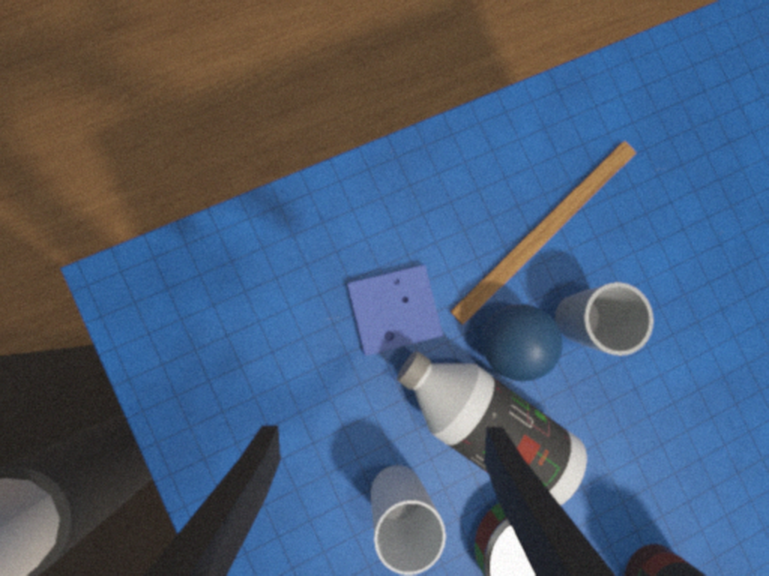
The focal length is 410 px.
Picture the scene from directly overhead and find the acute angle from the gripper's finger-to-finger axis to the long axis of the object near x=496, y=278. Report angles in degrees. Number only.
44
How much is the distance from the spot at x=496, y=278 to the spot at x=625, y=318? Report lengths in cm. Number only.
12
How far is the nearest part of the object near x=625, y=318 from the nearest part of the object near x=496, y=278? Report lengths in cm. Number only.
5
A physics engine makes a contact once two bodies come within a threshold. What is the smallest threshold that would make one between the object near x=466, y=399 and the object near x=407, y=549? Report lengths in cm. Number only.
4
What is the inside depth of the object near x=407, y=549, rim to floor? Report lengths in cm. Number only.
7
